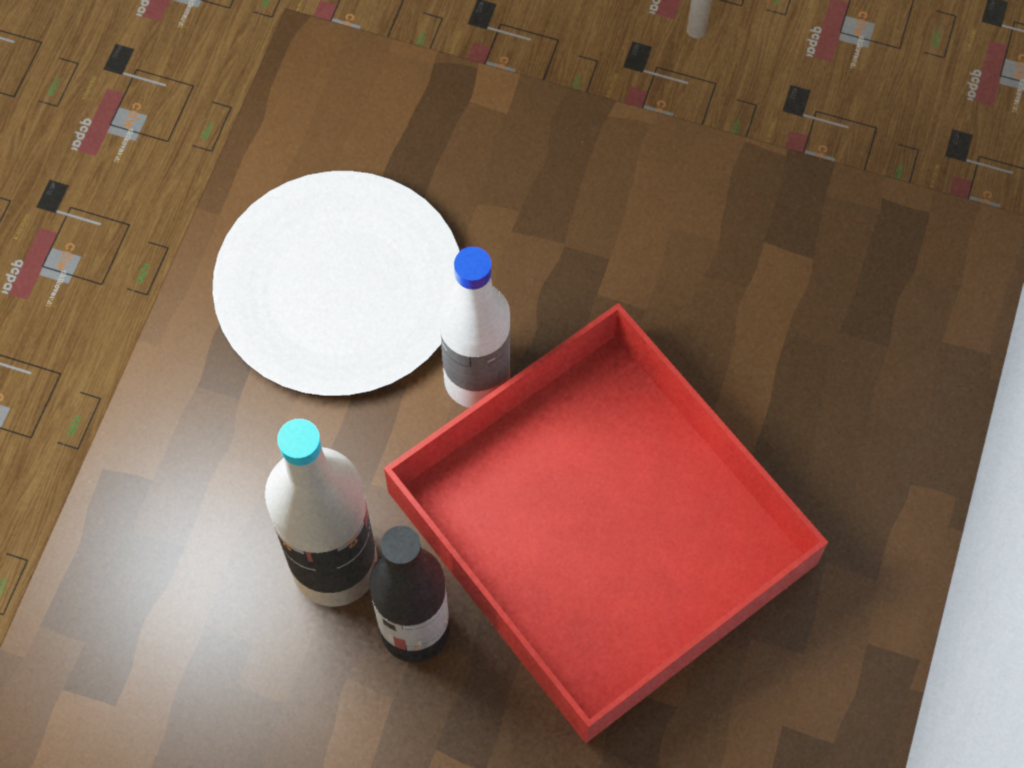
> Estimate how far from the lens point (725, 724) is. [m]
Around 1.56m.
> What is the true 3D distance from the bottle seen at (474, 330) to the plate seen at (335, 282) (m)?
Best guess: 0.23m.
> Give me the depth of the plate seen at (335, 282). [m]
That's 1.72m.
